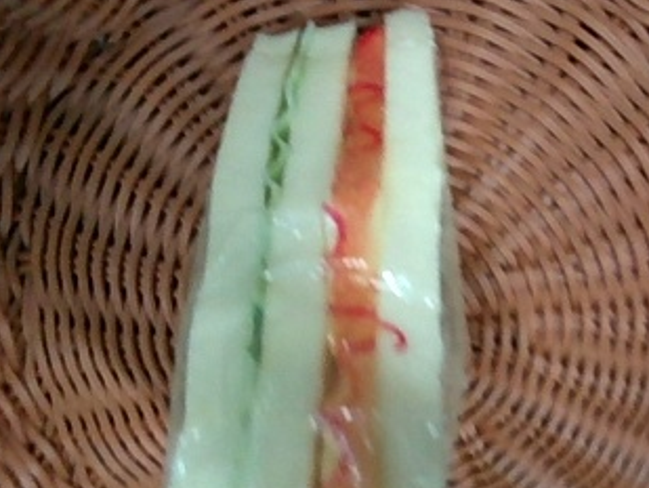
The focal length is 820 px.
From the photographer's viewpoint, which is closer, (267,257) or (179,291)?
(267,257)

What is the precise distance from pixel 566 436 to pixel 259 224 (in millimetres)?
123

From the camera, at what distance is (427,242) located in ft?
0.540

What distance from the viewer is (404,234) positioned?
16.5 cm

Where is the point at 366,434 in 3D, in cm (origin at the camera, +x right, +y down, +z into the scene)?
(0.8, 3.3, 14.4)

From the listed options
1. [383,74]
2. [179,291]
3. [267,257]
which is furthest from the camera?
[179,291]

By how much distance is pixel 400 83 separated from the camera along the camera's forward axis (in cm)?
18.6

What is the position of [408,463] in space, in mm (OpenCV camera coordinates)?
(15, 38, 143)

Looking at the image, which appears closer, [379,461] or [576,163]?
[379,461]

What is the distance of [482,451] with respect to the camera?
0.801 ft

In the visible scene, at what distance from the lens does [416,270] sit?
0.160 meters

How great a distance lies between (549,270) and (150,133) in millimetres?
118

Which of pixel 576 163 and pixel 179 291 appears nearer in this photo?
pixel 576 163

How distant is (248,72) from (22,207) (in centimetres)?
8.6

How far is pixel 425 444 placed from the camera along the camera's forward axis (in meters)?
0.146

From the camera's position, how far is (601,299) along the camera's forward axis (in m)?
0.224

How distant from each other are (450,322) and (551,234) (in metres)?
0.068

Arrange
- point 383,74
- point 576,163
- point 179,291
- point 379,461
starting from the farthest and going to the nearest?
1. point 179,291
2. point 576,163
3. point 383,74
4. point 379,461

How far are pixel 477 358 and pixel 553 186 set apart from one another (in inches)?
2.17

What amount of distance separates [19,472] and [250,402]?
136 millimetres

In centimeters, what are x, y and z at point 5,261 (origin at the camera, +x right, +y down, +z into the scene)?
(-9.1, 0.5, 25.2)

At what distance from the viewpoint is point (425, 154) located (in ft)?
0.582

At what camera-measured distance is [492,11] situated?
0.213 meters
